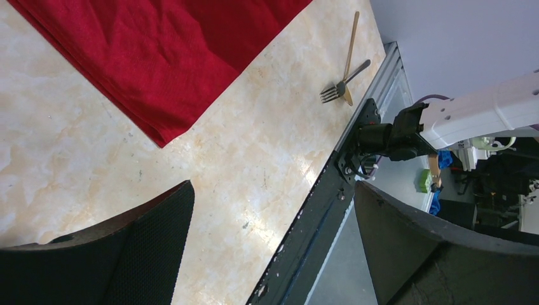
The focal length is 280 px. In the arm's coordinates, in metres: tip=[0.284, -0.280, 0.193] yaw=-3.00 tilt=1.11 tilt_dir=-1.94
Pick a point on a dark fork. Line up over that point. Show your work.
Dark fork: pixel (330, 94)
Spot straight below the gripper: (150, 174)
Error right in the picture ≈ 0.311 m
Error up in the picture ≈ 0.130 m
Picture right, in the arm's axes = (cos(yaw), sin(yaw)) = (cos(-3.00), sin(-3.00)) = (-0.990, -0.141)
Picture up, in the arm's axes = (-sin(yaw), cos(yaw)) = (0.141, -0.990)
Move = error right × picture right + error up × picture up = 0.311 × (-0.990, -0.141) + 0.130 × (0.141, -0.990) = (-0.290, -0.173) m
Goal = tip + move = (0.284, -0.280) + (-0.290, -0.173) = (-0.006, -0.453) m
Length of the move = √((-0.290)² + (-0.173)²) = 0.338 m
Already lined up (within 0.02 m)? 0.338 ≥ 0.02, so no
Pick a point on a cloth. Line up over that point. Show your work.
Cloth: pixel (161, 52)
Spot straight below the gripper: (150, 174)
Error right in the picture ≈ 0.007 m
Error up in the picture ≈ 0.124 m
Picture right, in the arm's axes = (cos(yaw), sin(yaw)) = (cos(-3.00), sin(-3.00)) = (-0.990, -0.141)
Picture up, in the arm's axes = (-sin(yaw), cos(yaw)) = (0.141, -0.990)
Move = error right × picture right + error up × picture up = 0.007 × (-0.990, -0.141) + 0.124 × (0.141, -0.990) = (0.011, -0.124) m
Goal = tip + move = (0.284, -0.280) + (0.011, -0.124) = (0.295, -0.404) m
Length of the move = √(0.011² + (-0.124)²) = 0.124 m
Already lined up (within 0.02 m)? 0.124 ≥ 0.02, so no
